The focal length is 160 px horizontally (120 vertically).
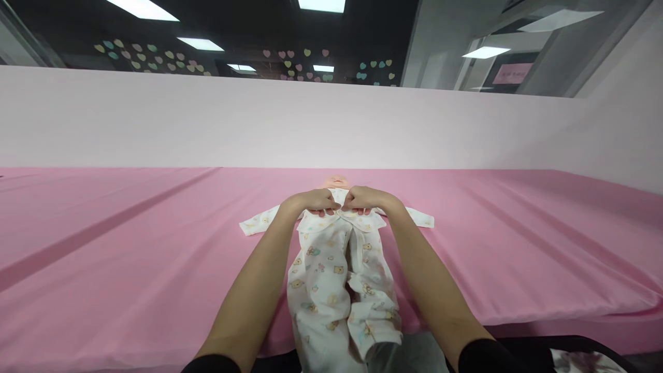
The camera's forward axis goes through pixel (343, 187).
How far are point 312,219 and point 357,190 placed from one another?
0.135 m

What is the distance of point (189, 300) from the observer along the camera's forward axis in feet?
0.834

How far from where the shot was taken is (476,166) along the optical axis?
83.7cm

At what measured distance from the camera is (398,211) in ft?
0.818

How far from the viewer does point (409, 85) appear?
178.8cm

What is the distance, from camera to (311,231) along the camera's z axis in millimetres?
335

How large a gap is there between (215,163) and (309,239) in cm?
79.0

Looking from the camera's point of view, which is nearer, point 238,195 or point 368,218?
point 368,218

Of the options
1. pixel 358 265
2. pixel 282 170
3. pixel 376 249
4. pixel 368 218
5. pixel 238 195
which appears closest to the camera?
pixel 358 265

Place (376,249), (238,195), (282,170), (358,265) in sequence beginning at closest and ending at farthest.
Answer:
(358,265) < (376,249) < (238,195) < (282,170)

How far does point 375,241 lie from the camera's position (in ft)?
1.081

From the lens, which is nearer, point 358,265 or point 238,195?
point 358,265

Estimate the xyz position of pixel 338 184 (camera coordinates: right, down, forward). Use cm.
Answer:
(-1.6, -1.1, 49.3)

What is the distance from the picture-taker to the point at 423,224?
44.4cm

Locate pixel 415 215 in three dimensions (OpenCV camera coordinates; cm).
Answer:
(21.3, 10.9, 48.2)

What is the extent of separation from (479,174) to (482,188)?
0.221 metres

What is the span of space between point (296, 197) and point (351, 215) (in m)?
0.147

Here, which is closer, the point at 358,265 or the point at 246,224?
the point at 358,265

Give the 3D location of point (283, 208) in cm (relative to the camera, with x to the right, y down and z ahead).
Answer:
(-9.6, 4.4, 25.5)

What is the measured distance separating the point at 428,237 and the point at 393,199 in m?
0.242

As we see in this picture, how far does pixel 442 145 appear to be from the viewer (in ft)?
2.499

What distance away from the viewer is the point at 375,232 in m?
0.356

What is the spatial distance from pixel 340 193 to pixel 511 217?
58.4cm
